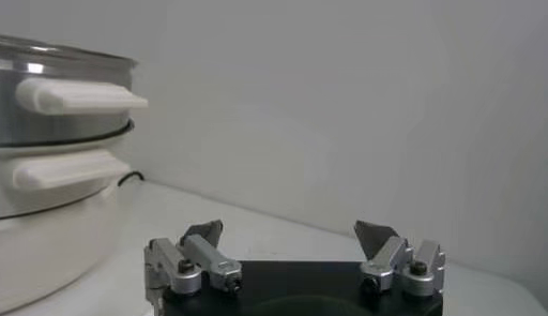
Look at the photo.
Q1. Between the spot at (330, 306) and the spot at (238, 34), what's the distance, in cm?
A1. 51 cm

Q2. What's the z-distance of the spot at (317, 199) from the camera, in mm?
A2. 581 mm

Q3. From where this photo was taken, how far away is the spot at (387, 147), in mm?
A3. 536 mm

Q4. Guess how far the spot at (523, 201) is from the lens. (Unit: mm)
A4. 500 mm

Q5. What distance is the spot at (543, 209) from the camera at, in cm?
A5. 50 cm

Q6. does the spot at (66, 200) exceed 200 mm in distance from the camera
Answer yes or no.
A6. yes

